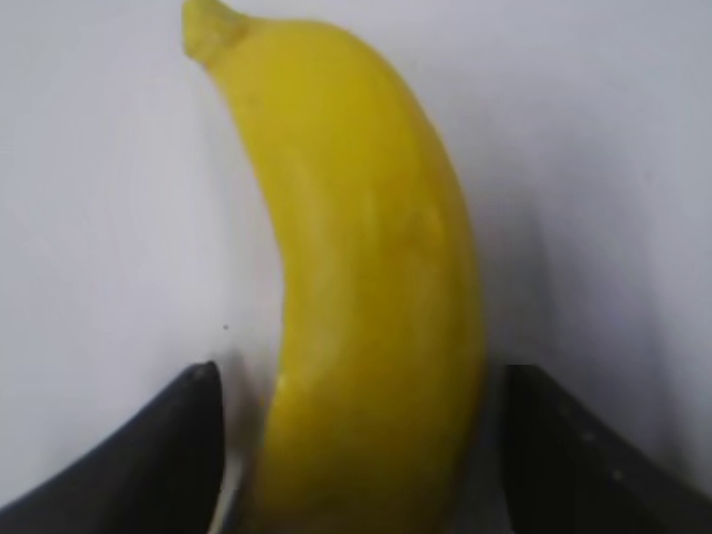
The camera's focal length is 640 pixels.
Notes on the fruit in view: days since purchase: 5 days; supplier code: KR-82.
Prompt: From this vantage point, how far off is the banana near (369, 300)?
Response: approx. 9.0 centimetres

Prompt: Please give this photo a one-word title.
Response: Banana

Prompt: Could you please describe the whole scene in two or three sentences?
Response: A yellow banana lies on a pale, plain surface, seen close up and slightly blurry. Two dark gripper fingers reach in from the bottom of the view, one on either side of it.

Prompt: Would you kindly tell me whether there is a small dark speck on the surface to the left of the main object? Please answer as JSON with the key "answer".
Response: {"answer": "yes"}

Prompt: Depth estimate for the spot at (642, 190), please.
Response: approx. 12.7 centimetres

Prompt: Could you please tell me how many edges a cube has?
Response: A cube has 12 edges.

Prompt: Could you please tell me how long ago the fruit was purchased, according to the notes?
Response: 5 days ago

